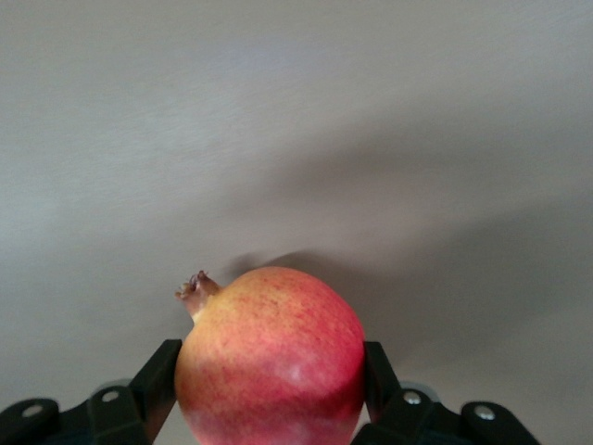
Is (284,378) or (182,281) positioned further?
(182,281)

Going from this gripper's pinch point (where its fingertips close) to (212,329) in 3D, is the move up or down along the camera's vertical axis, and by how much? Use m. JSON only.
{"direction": "up", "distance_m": 0.021}

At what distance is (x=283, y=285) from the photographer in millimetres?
141

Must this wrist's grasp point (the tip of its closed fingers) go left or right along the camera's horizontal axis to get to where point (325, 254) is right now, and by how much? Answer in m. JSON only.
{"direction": "right", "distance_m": 0.024}

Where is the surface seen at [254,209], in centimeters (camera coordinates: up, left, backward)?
(0.7, 2.2, -17.6)

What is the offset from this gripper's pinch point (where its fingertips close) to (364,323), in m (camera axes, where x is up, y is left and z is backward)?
(0.009, -0.045, -0.020)

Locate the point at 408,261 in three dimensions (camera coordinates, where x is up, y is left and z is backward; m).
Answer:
(-0.019, -0.054, -0.176)

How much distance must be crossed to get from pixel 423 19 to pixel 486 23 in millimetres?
27

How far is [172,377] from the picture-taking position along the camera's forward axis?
139mm

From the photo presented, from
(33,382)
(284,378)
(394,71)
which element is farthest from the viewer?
(33,382)

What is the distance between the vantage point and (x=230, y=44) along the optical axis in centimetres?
16.1

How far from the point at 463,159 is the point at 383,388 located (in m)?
0.107

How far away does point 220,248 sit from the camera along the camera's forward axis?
0.595 ft

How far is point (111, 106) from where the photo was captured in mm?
170

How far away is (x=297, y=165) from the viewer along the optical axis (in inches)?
6.69

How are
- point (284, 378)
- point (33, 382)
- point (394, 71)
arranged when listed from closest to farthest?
point (284, 378), point (394, 71), point (33, 382)

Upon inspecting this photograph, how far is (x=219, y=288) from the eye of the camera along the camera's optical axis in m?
0.152

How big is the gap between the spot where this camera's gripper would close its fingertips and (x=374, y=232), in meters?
0.074

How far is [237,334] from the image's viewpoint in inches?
4.97

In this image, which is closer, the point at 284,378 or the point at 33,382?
the point at 284,378

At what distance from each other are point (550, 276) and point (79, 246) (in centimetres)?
23.8

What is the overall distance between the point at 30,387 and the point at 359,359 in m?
0.198

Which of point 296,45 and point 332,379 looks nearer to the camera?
point 332,379

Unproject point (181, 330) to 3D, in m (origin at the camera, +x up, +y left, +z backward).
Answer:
(-0.057, 0.064, -0.193)

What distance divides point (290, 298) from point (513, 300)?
0.117m

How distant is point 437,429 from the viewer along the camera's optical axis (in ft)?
0.331

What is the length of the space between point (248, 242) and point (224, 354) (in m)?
0.066
